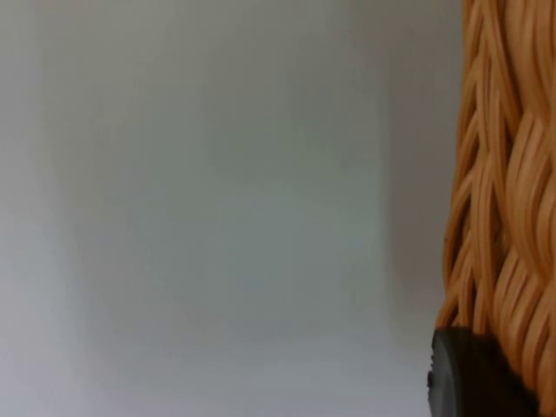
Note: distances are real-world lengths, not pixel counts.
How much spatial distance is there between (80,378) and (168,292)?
50 millimetres

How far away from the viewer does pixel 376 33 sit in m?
0.23

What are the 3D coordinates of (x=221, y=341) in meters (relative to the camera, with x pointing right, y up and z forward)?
(-0.027, -0.056, 0.242)

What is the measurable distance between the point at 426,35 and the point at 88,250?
0.569ft

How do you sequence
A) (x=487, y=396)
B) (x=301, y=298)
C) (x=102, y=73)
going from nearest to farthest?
1. (x=487, y=396)
2. (x=102, y=73)
3. (x=301, y=298)

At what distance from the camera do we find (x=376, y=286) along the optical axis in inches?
10.43

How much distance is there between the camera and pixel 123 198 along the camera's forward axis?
0.701 ft

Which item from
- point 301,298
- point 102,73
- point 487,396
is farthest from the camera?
point 301,298

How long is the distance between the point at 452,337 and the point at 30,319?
162 mm

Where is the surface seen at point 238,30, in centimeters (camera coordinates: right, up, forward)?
(-1.7, 7.5, 21.4)

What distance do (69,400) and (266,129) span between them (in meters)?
0.14

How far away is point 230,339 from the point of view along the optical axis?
24.3cm

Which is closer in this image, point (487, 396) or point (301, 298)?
point (487, 396)

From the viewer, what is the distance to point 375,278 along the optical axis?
0.865 feet

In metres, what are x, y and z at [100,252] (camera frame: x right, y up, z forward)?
(-0.073, -0.014, 0.215)

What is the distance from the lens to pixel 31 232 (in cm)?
20.5

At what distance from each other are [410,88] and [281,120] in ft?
0.21

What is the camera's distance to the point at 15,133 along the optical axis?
0.20 meters

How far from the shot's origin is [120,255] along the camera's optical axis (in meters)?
0.22

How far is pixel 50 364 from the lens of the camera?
0.716ft

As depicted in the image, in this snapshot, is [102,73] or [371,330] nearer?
[102,73]

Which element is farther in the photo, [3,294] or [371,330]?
[371,330]

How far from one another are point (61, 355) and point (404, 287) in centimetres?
16.2
